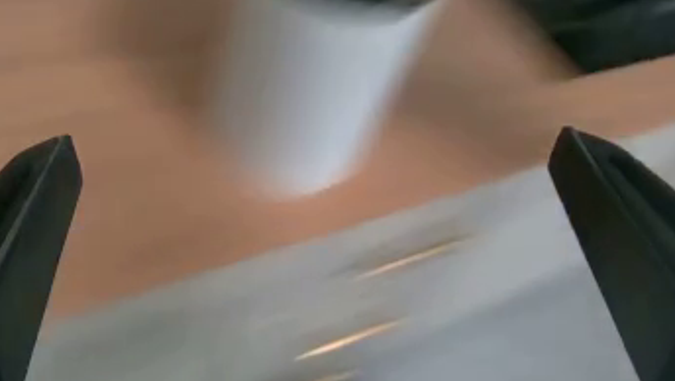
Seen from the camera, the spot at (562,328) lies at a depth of 1.604 meters.
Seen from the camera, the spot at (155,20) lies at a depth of 0.641 meters.
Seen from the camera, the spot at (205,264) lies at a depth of 0.497 meters.
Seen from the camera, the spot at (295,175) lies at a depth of 0.542 meters.
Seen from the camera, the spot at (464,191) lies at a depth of 0.648 meters.
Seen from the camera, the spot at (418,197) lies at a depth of 0.622 meters.
